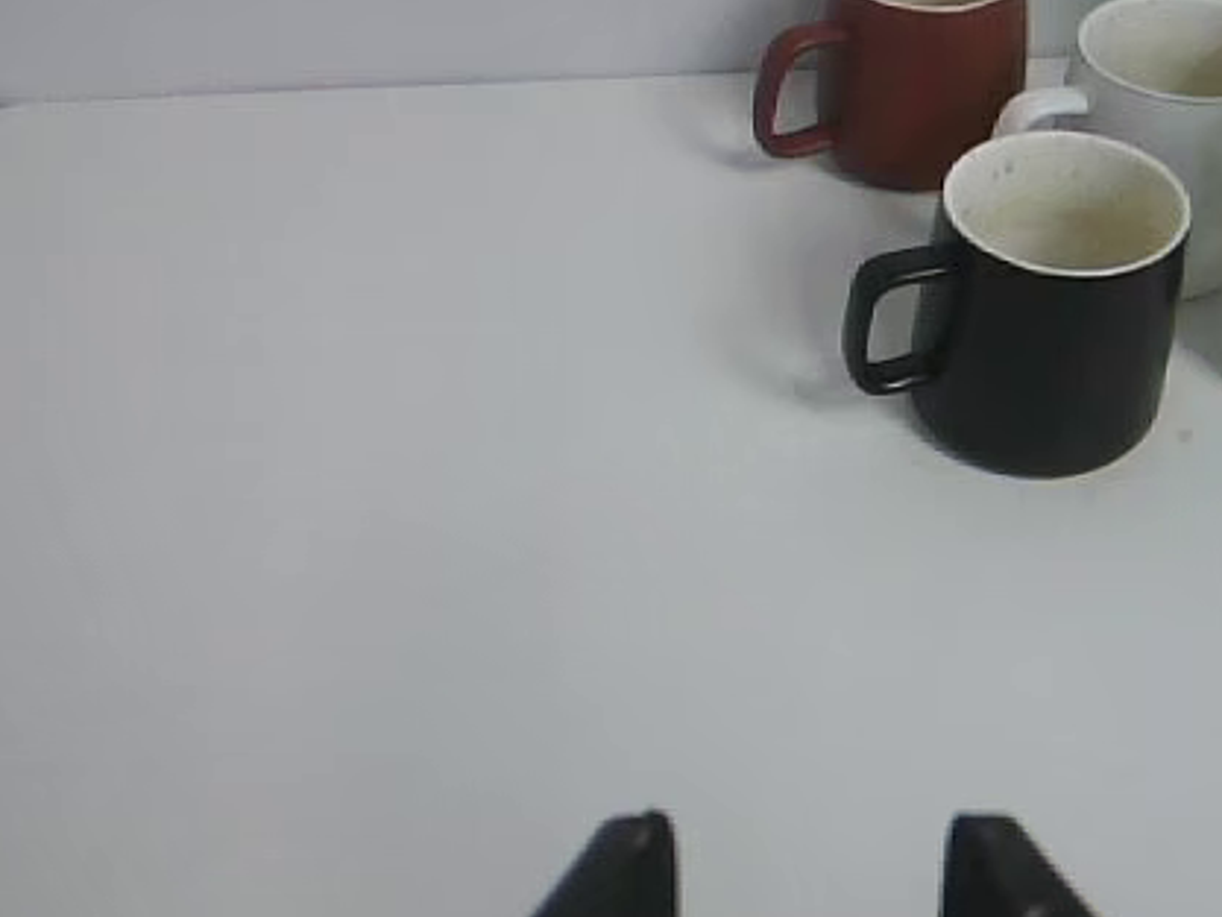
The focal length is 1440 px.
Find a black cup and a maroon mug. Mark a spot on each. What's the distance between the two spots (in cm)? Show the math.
Black cup: at (1041, 306), depth ≈ 45.1 cm
Maroon mug: at (904, 42), depth ≈ 57.3 cm
Difference across the image ≈ 12.8 cm
Depth difference = 57.3 − 45.1 = 12.2 cm
Straight-line distance = √(difference across the image² + depth difference²) = √(12.8² + 12.2²) = 17.7 cm
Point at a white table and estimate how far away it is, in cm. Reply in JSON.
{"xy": [276, 528], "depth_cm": 48.1}
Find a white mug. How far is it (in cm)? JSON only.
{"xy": [1182, 118], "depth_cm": 51.8}
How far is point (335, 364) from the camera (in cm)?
54.0
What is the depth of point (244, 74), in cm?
67.1
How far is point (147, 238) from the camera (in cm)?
59.4
